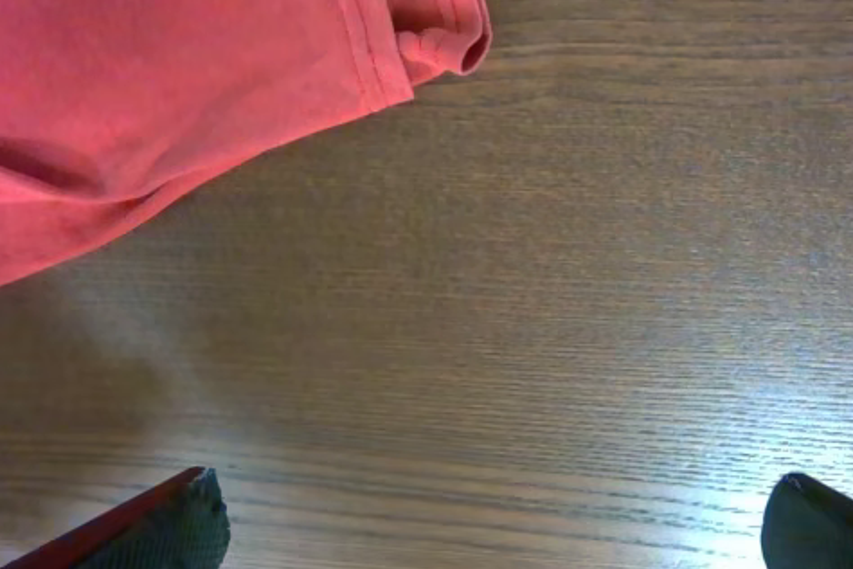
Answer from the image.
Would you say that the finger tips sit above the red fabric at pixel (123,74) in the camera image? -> no
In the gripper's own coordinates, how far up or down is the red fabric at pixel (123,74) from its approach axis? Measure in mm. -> up 55 mm
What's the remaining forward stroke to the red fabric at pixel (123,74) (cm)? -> 13.6 cm
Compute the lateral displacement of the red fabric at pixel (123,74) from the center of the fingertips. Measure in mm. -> left 127 mm
